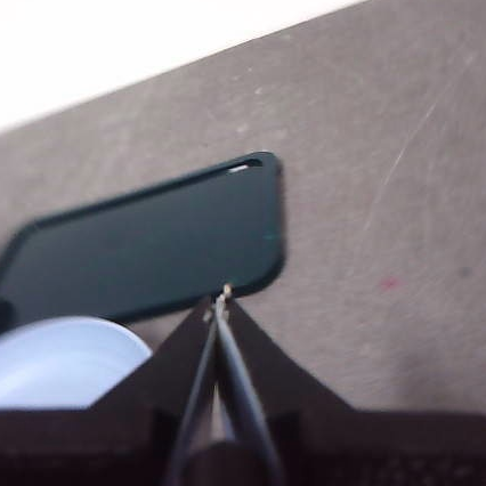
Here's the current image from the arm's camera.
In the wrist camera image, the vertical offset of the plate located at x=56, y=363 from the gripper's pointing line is 5.6 in down.
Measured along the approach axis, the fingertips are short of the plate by 6.9 in.
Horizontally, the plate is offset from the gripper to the left.
